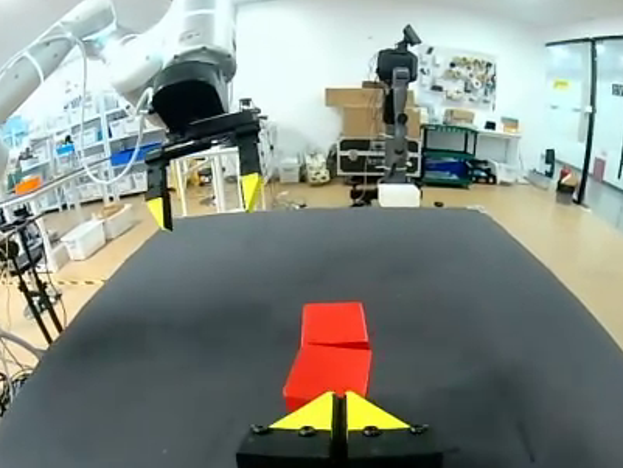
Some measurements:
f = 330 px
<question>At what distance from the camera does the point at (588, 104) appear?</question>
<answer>Roughly 282.5 centimeters.</answer>
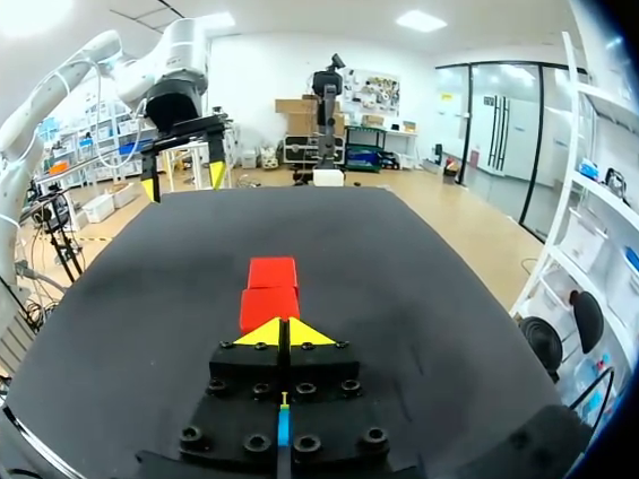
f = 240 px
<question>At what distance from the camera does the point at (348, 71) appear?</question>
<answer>Roughly 351.5 centimeters.</answer>
